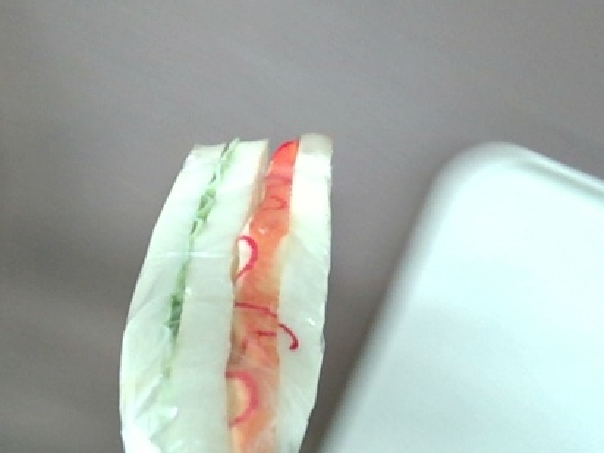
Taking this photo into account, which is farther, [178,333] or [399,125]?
[399,125]

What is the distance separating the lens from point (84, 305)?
280mm

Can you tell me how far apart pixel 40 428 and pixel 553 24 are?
0.326 meters

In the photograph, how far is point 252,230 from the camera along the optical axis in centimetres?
13.9

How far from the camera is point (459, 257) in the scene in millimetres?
290

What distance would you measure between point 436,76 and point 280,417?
0.211 meters

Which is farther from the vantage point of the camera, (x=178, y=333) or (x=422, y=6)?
(x=422, y=6)

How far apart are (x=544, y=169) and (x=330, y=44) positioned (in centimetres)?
12.0

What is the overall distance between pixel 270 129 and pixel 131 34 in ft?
0.259

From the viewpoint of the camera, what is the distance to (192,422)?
107mm

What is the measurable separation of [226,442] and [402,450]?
217 mm

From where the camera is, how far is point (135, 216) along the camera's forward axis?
277mm

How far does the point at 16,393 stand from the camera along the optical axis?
0.922ft

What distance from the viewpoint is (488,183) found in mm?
286

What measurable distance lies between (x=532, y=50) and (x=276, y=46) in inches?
4.80

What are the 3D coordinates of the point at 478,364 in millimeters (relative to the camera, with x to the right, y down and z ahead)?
(91, 72, 296)

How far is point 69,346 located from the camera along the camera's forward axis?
281 millimetres

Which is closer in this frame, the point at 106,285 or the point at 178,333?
the point at 178,333

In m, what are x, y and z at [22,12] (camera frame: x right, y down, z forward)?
(-0.131, -0.100, 0.264)

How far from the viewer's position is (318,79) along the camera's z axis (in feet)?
0.913

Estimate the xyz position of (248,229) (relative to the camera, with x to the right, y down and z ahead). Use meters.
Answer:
(-0.013, 0.001, 0.140)
